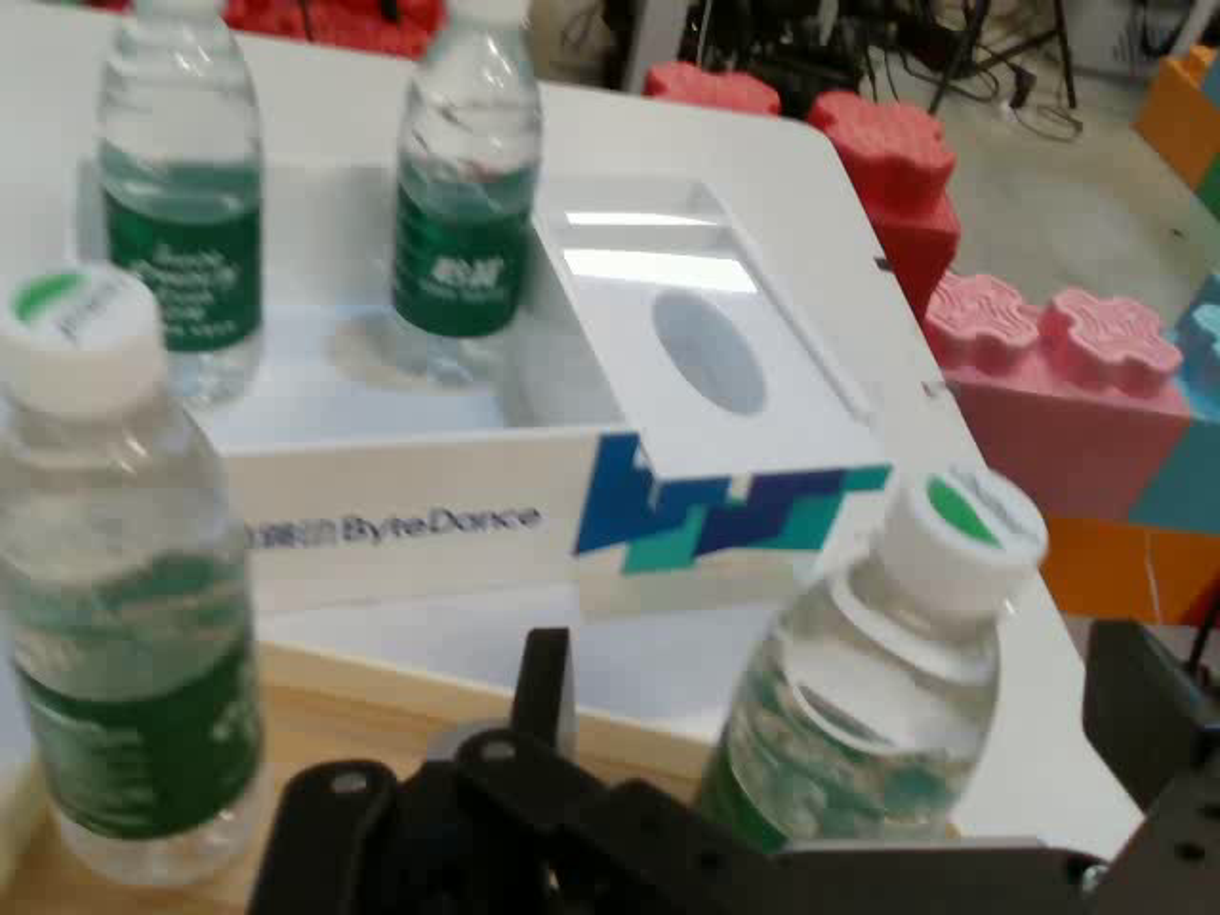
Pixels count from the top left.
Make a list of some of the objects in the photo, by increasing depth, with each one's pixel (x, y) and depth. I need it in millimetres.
clear plastic water bottle: [124, 593]; 262 mm
wooden tray: [317, 708]; 405 mm
clear plastic water bottle: [180, 143]; 421 mm
white cardboard box: [662, 405]; 447 mm
clear plastic water bottle: [469, 142]; 461 mm
red plastic block: [898, 162]; 967 mm
pink plastic block: [896, 155]; 967 mm
red plastic block: [673, 81]; 985 mm
pink plastic block: [1074, 401]; 1123 mm
orange plastic block: [1093, 569]; 1300 mm
black tripod: [961, 65]; 2418 mm
orange plastic block: [1177, 119]; 2462 mm

